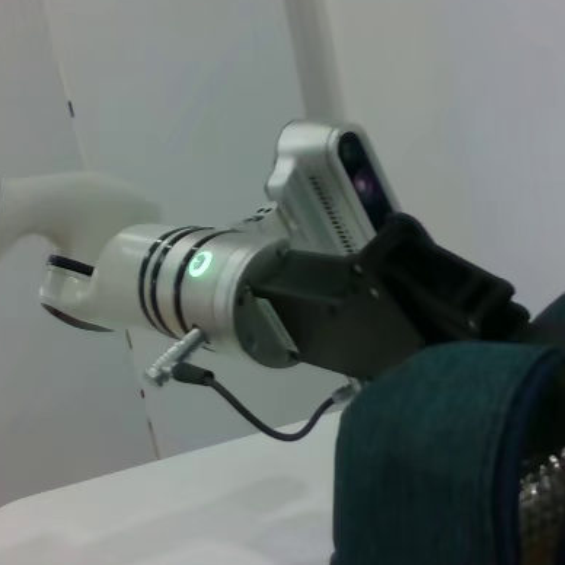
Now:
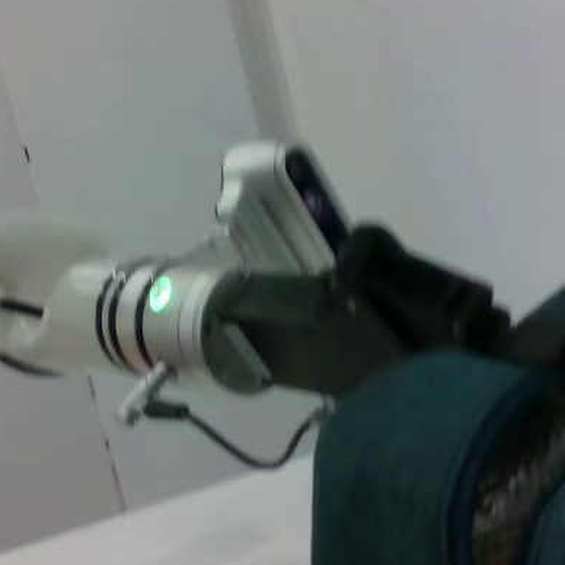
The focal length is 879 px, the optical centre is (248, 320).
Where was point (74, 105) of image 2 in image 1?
[122, 61]
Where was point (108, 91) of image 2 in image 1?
[155, 47]
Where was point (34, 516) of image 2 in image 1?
[71, 462]
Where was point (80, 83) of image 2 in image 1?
[128, 39]
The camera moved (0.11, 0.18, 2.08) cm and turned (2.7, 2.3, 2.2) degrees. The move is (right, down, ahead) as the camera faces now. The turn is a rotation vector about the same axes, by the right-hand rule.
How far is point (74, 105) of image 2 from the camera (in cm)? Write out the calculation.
In image 1: (122, 61)
Lens distortion: small
Corrected for the turn = (122, 61) rotated by (-2.7, -2.3, -2.2) degrees = (79, 109)
Parallax in x = 79 - 74 = 5 px, too small to triangulate
Depth by eye ~ 139.3 cm
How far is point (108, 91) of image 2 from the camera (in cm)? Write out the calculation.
In image 1: (155, 47)
Lens distortion: small
Corrected for the turn = (155, 47) rotated by (-2.7, -2.3, -2.2) degrees = (111, 95)
Parallax in y = 95 - 91 = 4 px, too small to triangulate
Depth by eye ~ 139.1 cm
